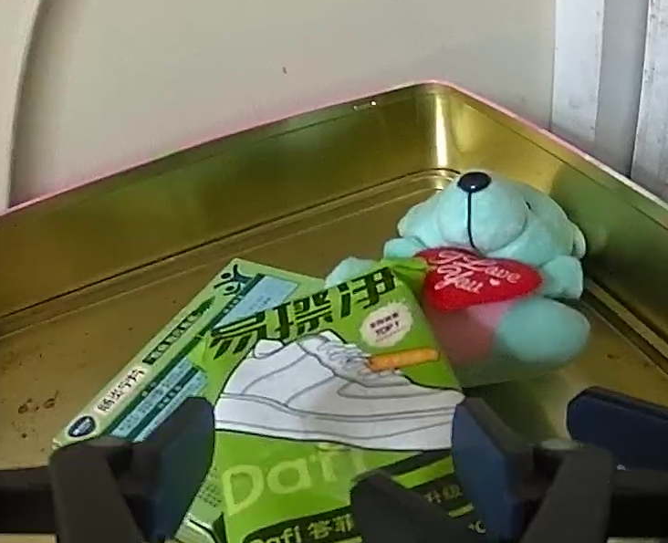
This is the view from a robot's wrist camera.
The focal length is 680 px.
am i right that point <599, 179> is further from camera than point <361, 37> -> Nope
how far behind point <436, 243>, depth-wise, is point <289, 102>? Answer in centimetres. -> 9.8cm
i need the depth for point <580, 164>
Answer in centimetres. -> 27.5cm
